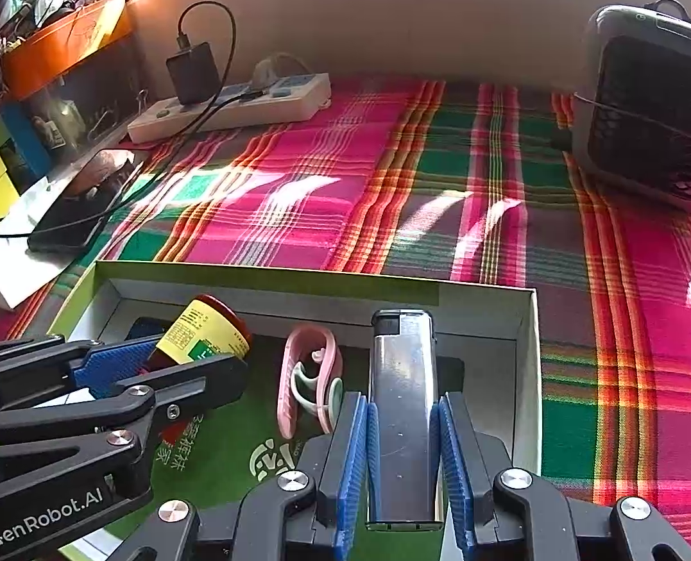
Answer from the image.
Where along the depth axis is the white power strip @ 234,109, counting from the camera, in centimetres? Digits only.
37.1
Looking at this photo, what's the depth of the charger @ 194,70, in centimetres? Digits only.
37.8
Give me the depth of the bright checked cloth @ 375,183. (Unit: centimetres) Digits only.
26.8
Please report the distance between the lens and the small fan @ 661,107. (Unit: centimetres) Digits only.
16.9
